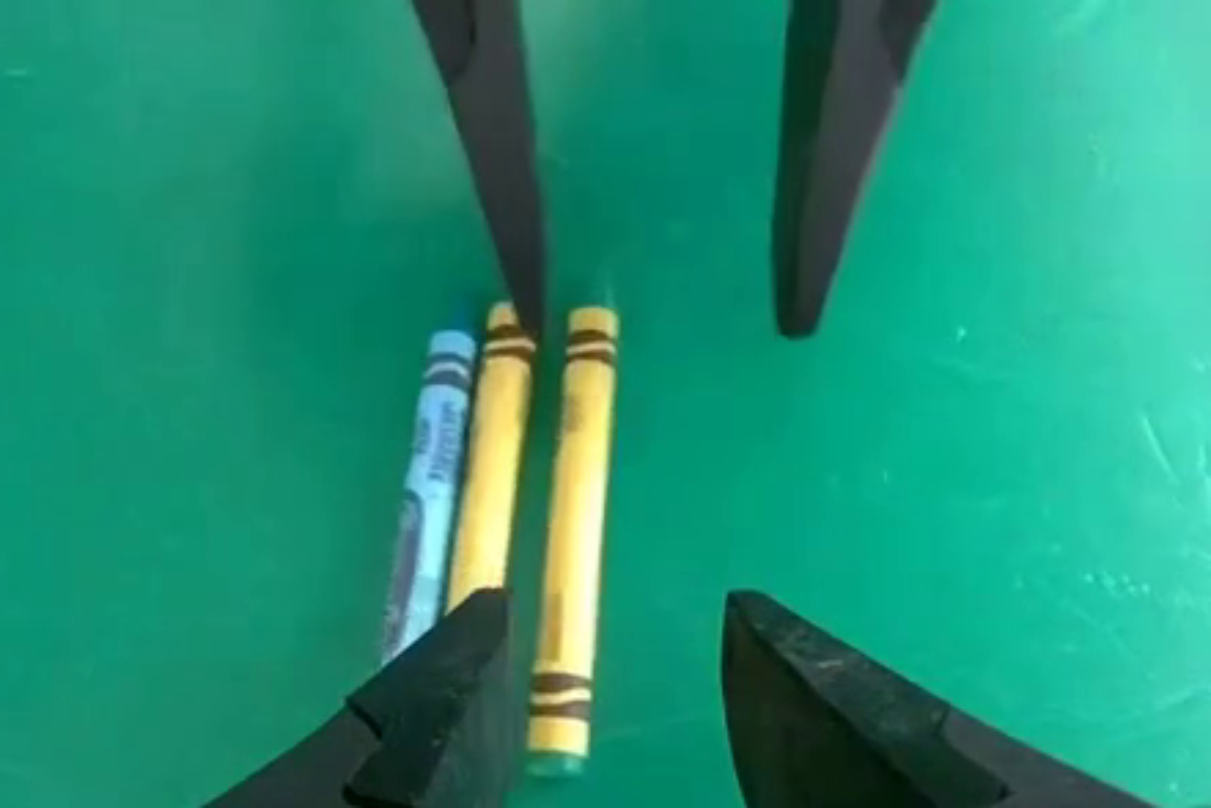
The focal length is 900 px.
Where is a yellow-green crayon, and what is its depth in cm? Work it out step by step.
Location: (591, 353)
Endpoints: (556, 772), (590, 309)
Size in pixels = sqrt((590 - 556)**2 + (772 - 309)**2) = 464 px
True size ~ 7.8 cm
Depth = focal length * true size / size in pixels = 900 * 7.8 / 464 = 15.1 cm
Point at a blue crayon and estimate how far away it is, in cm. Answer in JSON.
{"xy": [443, 399], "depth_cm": 14.9}
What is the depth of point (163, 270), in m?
0.167
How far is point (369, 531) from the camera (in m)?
0.147
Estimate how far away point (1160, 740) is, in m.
0.139
